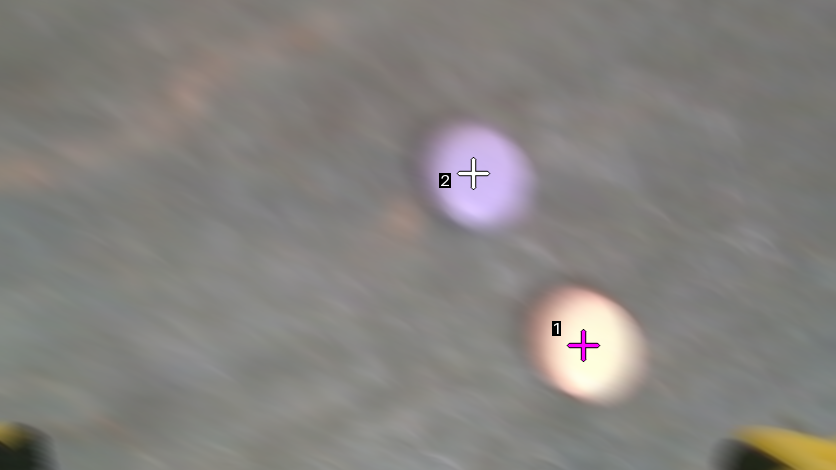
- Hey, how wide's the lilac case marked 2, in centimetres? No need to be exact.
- 5 centimetres
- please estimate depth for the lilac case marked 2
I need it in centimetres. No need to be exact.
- 32 centimetres
